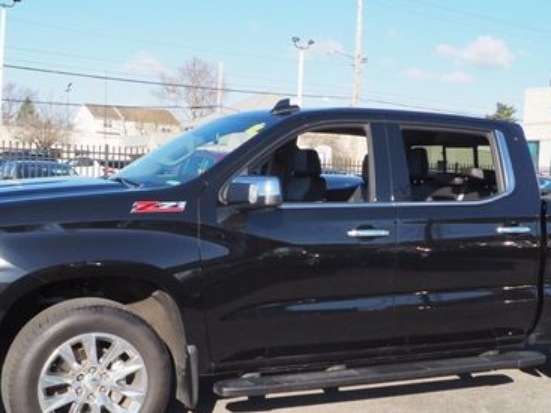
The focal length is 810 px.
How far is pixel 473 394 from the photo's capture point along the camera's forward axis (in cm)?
571

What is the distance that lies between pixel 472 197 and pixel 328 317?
142 centimetres

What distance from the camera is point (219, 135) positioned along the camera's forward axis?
5120 mm

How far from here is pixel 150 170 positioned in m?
5.19

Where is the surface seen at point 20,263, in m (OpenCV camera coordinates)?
(-1.28, 0.29, 4.10)

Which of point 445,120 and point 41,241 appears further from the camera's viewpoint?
point 445,120

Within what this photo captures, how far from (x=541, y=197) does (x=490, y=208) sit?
0.47 metres

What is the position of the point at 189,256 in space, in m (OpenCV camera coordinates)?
(-0.46, 0.27, 4.39)

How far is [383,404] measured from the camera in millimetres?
5347

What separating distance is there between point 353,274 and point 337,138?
4.20 ft

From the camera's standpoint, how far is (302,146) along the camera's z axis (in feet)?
17.1

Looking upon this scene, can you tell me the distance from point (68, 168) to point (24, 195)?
44.5 ft

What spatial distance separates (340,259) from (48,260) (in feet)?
5.34

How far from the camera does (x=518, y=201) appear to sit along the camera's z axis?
5.29 meters

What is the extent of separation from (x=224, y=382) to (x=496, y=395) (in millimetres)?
2272

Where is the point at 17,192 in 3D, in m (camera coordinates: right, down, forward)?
(-1.42, -0.07, 4.50)

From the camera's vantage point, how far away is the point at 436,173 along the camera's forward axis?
5.65 metres

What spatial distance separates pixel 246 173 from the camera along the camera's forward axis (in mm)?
4672

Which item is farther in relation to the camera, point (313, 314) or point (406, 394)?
point (406, 394)

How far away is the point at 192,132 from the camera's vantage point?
551cm

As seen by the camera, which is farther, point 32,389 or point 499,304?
point 499,304
